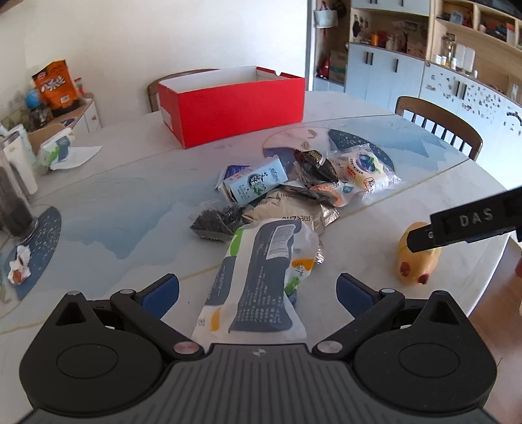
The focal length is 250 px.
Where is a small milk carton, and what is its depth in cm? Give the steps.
Position in the image: (251, 183)
Edges: (225, 197), (282, 165)
Size in the image = √((282 − 225)² + (197 − 165)²) = 65 px
Physical size ≈ 7.9 cm
Distance = focal length × physical size ÷ size in the image = 250 × 7.9 ÷ 65 = 30.4 cm
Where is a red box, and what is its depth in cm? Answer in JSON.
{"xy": [214, 105], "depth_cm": 40.0}
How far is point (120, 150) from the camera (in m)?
0.447
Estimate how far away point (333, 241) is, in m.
0.258
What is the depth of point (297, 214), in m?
0.242
